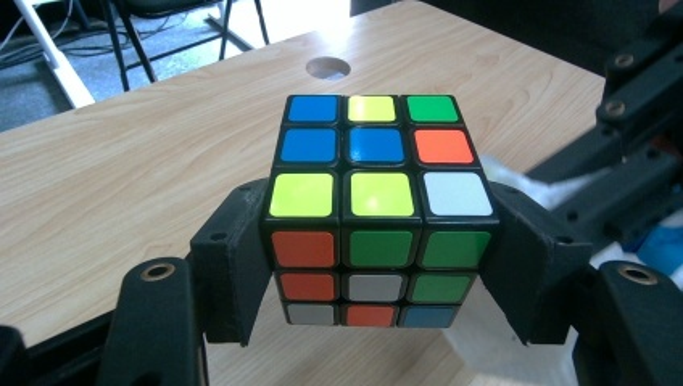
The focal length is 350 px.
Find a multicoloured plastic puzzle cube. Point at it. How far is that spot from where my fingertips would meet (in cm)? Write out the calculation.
Where the fingertips would meet: pixel (371, 216), depth ≈ 11.4 cm
Multicoloured plastic puzzle cube: pixel (380, 222), depth ≈ 7.3 cm
Ahead = object depth − fingertip depth = 7.3 − 11.4 = -4.1 cm
Right of the fingertips ≈ -0.1 cm
Down from the fingertips ≈ -0.1 cm
Distance = √(ahead² + right² + down²) = √((-4.1)² + (-0.1)² + (-0.1)²) = 4.1 cm
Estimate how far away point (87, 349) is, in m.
0.06
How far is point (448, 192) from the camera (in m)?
0.08
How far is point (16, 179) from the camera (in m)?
0.26
